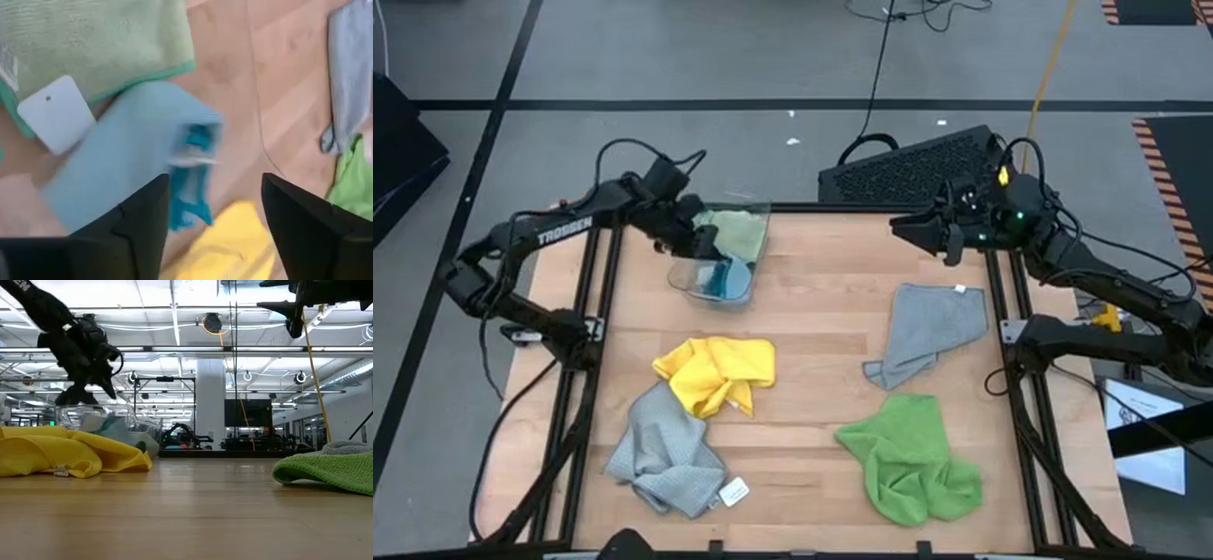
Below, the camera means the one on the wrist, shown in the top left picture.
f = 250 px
[request] how far is the light blue towel at (123, 155) away from the gripper tips
Use cm. Answer in JSON.
[reply] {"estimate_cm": 7.2}
